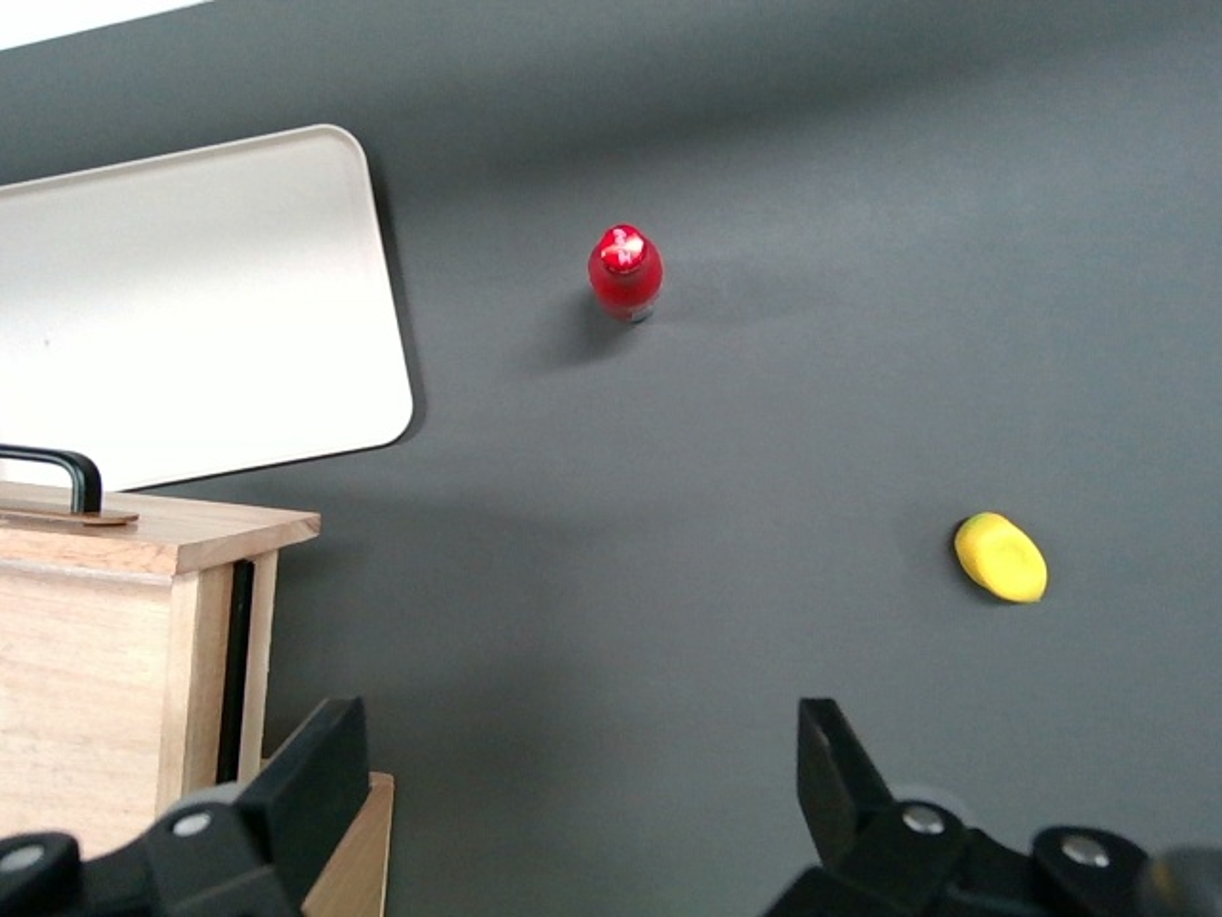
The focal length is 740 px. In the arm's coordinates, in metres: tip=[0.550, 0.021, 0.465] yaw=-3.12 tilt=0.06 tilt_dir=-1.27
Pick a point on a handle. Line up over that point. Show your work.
Handle: at (86, 478)
Going straight down, the gripper lands at: (622, 483)
Offset right in the image ≈ -0.273 m
Offset up in the image ≈ 0.033 m
Image right, in the arm's axes = (cos(yaw), sin(yaw)) = (cos(-3.12), sin(-3.12)) = (-1.000, -0.022)
Image up, in the arm's axes = (-sin(yaw), cos(yaw)) = (0.022, -1.000)
Move = offset right * image right + offset up * image up = -0.273 * (-1.000, -0.022) + 0.033 * (0.022, -1.000) = (0.274, -0.027) m
Target = tip + move = (0.550, 0.021) + (0.274, -0.027) = (0.824, -0.006) m
Distance to move = sqrt(0.274^2 + (-0.027)^2) = 0.275 m
Lined up before the move (within 0.02 m)? 0.275 >= 0.02, so no
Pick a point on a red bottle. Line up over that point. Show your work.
Red bottle: at (625, 262)
Going straight down, the gripper lands at: (622, 483)
Offset right in the image ≈ 0.009 m
Offset up in the image ≈ 0.152 m
Image right, in the arm's axes = (cos(yaw), sin(yaw)) = (cos(-3.12), sin(-3.12)) = (-1.000, -0.022)
Image up, in the arm's axes = (-sin(yaw), cos(yaw)) = (0.022, -1.000)
Move = offset right * image right + offset up * image up = 0.009 * (-1.000, -0.022) + 0.152 * (0.022, -1.000) = (-0.006, -0.152) m
Target = tip + move = (0.550, 0.021) + (-0.006, -0.152) = (0.544, -0.131) m
Distance to move = sqrt((-0.006)^2 + (-0.152)^2) = 0.152 m
Lined up before the move (within 0.02 m)? 0.152 >= 0.02, so no
